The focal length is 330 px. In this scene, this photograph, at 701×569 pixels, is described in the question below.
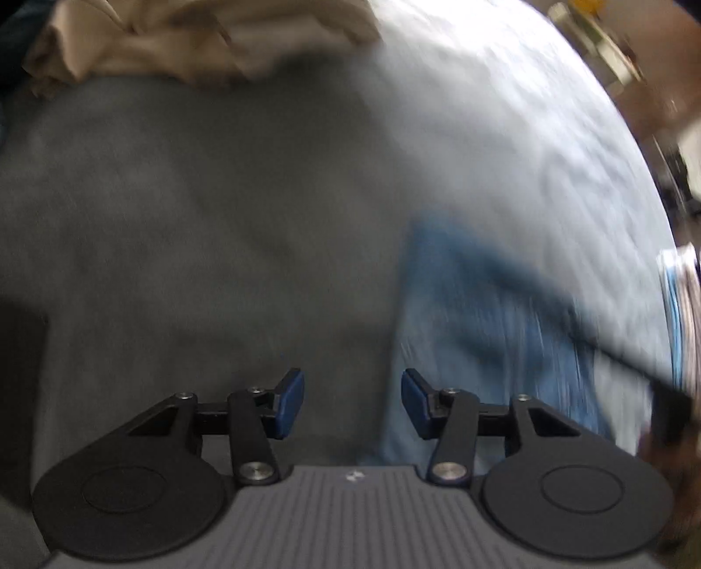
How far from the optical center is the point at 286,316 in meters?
0.20

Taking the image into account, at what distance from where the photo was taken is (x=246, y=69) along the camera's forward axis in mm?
203

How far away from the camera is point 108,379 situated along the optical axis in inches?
5.95

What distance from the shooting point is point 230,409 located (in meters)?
0.09

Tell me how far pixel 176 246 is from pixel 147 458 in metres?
0.16

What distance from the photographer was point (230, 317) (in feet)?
0.61

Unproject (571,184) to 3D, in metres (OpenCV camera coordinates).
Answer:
(0.322, -0.175, 0.383)

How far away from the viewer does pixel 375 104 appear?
0.863 feet

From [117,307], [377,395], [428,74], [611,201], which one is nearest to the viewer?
[117,307]

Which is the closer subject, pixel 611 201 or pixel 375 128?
pixel 375 128

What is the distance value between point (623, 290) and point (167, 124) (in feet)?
2.01

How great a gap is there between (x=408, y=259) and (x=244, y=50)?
0.21 metres

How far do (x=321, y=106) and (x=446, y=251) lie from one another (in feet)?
0.53

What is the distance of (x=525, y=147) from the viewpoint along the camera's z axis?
0.34m

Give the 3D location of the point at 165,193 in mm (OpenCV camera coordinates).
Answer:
(-125, -74, 186)

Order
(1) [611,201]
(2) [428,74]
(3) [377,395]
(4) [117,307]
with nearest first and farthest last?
(4) [117,307]
(3) [377,395]
(2) [428,74]
(1) [611,201]

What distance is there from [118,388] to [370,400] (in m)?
0.16

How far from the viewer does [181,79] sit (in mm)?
200

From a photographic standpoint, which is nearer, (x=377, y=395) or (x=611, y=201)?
(x=377, y=395)

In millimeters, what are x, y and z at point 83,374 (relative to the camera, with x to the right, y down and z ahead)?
(-162, 43, 145)

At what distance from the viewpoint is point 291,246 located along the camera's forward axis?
0.21m

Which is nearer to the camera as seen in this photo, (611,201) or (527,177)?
(527,177)

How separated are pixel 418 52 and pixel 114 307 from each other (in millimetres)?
417
